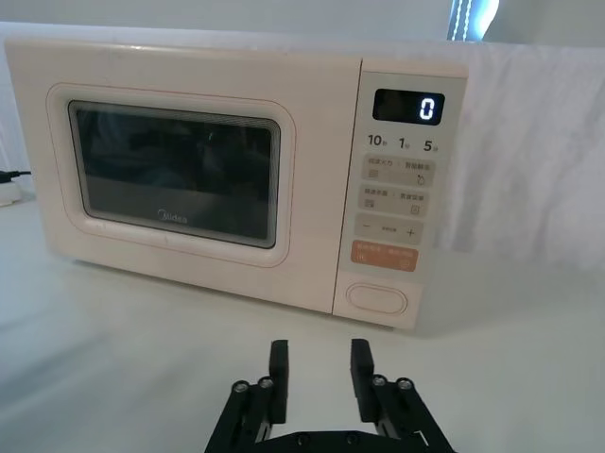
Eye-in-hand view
1. Quick one: depth of the button at (x=377, y=298)?
(A) 54cm
(B) 83cm
(C) 36cm
(C)
2. Which of the point at (x=529, y=169) or the point at (x=202, y=397) is the shorter distance from the camera?
(A) the point at (x=202, y=397)
(B) the point at (x=529, y=169)
(A)
3. Along the viewing direction, how far away is the point at (x=432, y=383)?
(A) 32cm
(B) 46cm
(A)
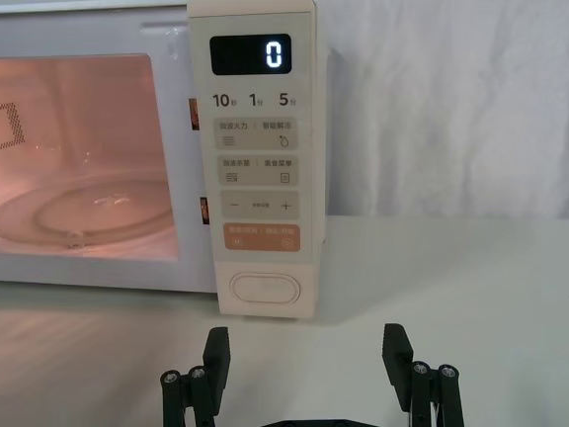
4. Quick one: depth of the point at (x=2, y=50)?
(A) 40cm
(B) 27cm
(B)
5. Which of the button at (x=265, y=290) or the point at (x=546, y=62) is the shorter distance from the camera?
(A) the button at (x=265, y=290)
(B) the point at (x=546, y=62)
(A)
6. Along the viewing direction, how far away is the point at (x=429, y=308)?
(A) 111cm
(B) 35cm
(C) 20cm
(D) 63cm
(B)
